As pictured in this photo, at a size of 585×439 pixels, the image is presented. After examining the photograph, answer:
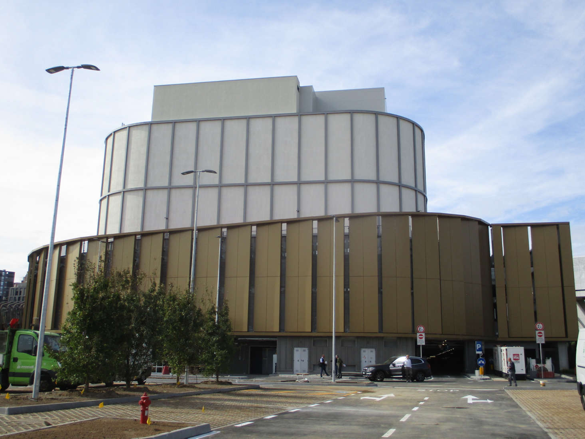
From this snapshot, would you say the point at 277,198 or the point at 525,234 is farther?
the point at 277,198

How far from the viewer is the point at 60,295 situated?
52.7 metres

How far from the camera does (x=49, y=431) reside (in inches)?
448

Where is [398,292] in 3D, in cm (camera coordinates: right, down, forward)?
(818, 563, 4215)

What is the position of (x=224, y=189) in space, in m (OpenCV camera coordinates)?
(-7.57, -3.32, 60.73)

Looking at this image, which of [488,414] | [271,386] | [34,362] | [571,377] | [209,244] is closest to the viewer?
[488,414]

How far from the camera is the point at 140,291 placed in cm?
2443

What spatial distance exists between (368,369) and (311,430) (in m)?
23.9

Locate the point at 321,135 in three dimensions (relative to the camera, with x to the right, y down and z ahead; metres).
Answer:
(3.18, -9.35, 60.26)

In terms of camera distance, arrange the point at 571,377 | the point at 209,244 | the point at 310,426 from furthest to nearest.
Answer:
the point at 209,244, the point at 571,377, the point at 310,426

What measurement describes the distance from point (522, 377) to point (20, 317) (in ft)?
167

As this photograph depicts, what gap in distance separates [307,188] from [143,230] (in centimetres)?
1916

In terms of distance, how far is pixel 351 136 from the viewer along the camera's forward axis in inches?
2363

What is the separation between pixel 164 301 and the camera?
2682cm

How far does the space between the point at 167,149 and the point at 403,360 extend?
130 ft

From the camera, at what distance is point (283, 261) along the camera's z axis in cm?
4484

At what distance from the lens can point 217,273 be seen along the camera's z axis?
4585 centimetres

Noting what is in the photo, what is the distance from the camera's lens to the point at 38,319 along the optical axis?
2106 inches

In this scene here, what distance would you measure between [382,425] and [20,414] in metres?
9.53

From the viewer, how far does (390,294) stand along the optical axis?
42182mm

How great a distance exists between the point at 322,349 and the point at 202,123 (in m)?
32.3

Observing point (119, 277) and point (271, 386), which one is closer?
point (119, 277)

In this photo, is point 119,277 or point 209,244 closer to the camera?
point 119,277
